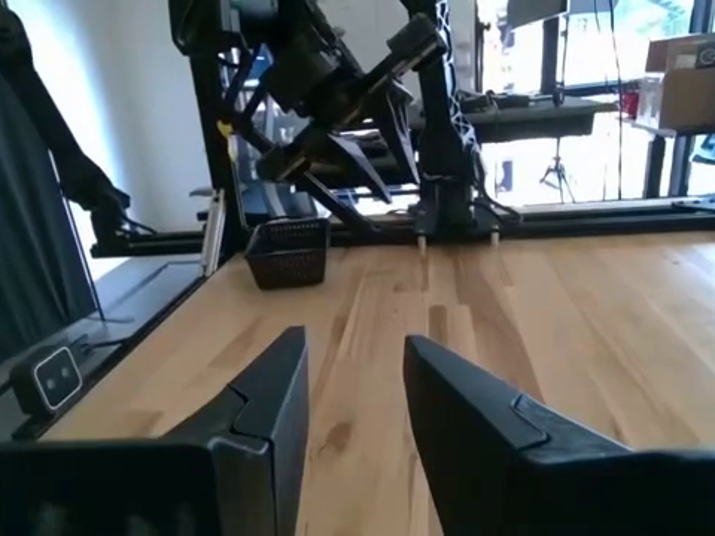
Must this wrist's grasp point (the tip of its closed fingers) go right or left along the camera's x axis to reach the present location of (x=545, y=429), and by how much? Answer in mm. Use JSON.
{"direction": "right", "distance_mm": 23}

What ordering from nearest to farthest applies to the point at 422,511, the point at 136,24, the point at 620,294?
the point at 422,511 → the point at 620,294 → the point at 136,24

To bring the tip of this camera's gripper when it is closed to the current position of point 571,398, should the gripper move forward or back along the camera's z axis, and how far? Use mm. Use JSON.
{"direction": "forward", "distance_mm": 276}

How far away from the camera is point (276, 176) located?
1.350 feet

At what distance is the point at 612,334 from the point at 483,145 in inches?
29.12

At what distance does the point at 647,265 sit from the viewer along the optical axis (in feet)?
2.003

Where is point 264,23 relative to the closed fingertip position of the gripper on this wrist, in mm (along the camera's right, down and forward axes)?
(-74, -205, 253)

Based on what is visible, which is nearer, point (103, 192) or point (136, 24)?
point (103, 192)

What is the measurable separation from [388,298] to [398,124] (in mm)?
246

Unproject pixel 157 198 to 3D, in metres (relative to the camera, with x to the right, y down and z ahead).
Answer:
(-1.438, -0.497, 3.369)

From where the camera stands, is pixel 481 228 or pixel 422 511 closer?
pixel 422 511

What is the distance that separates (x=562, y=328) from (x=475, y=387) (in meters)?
0.447

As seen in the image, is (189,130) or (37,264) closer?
(37,264)

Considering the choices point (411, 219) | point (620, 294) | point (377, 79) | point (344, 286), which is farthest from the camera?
point (411, 219)

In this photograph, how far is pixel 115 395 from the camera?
0.429 meters

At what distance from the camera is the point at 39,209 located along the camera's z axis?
2.194m

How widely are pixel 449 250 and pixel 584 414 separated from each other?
1.254 feet

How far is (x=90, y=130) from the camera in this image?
278.8cm

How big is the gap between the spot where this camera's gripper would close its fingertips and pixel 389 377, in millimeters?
331

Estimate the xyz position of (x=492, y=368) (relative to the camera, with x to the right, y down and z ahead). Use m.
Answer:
(0.117, 0.088, 0.432)

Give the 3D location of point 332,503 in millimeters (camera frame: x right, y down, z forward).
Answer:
(-16, 148, 302)

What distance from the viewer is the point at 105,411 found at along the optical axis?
405mm

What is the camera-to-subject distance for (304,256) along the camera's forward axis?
61.7 cm

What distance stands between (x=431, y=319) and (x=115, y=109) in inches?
121.61

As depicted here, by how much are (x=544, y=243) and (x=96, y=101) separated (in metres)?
2.958

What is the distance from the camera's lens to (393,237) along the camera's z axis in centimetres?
77.0

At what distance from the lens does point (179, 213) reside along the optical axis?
3.448 meters
